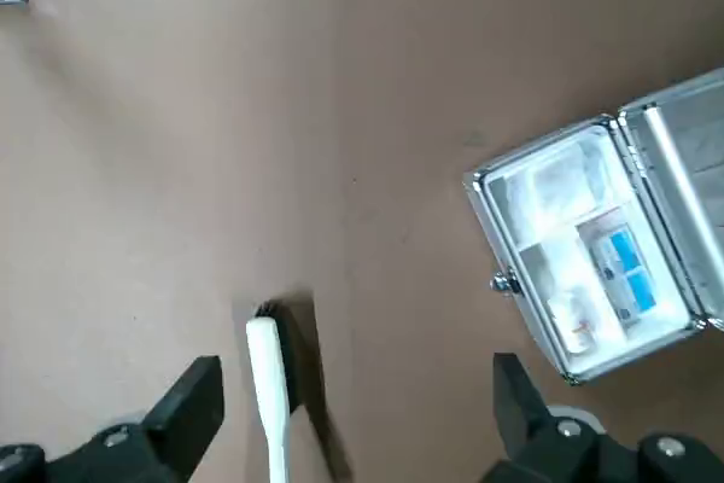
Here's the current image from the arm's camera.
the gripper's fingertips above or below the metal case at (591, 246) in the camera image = Below
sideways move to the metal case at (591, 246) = Right 230 millimeters
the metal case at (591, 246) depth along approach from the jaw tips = 351 millimeters
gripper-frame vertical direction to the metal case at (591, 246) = Down
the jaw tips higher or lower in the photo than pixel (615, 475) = Higher
